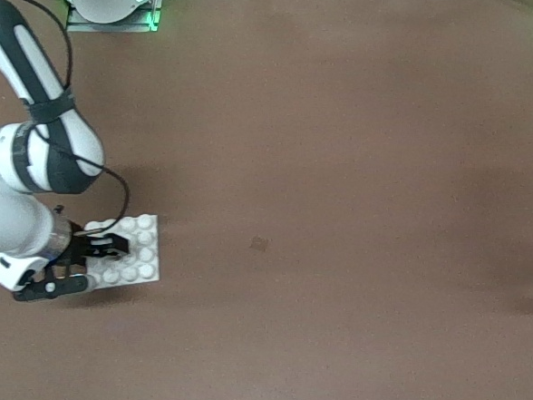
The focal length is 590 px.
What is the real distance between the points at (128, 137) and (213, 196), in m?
0.22
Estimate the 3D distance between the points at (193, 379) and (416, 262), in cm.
44.9
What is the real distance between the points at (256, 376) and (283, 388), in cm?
5.2
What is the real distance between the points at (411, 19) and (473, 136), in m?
0.30
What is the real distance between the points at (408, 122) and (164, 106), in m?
0.50
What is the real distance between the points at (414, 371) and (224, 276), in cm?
38.5
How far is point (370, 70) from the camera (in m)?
1.23
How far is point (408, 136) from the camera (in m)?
1.18
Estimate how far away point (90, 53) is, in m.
1.25
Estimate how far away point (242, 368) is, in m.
1.04
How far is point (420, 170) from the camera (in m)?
1.16
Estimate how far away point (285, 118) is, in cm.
119.8
